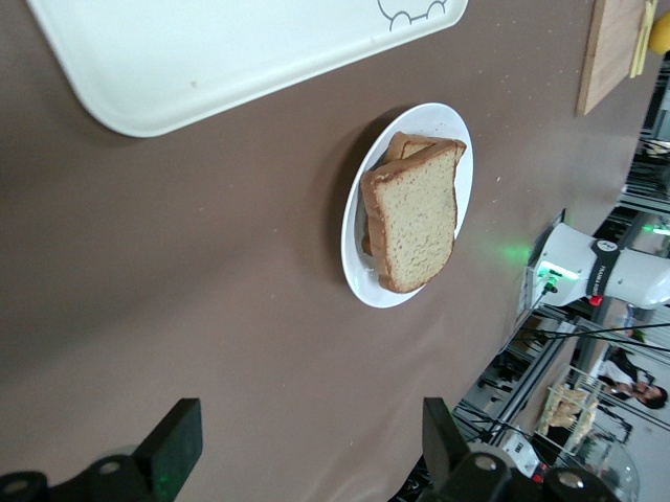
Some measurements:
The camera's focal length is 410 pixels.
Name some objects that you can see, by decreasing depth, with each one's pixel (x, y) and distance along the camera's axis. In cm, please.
1. wire basket: [572, 402]; 168.3 cm
2. yellow tongs: [647, 20]; 82.2 cm
3. wooden cutting board: [616, 25]; 72.7 cm
4. white plate: [426, 119]; 39.9 cm
5. bread slice: [410, 202]; 38.2 cm
6. bread slice: [402, 145]; 37.1 cm
7. white tray: [142, 68]; 23.4 cm

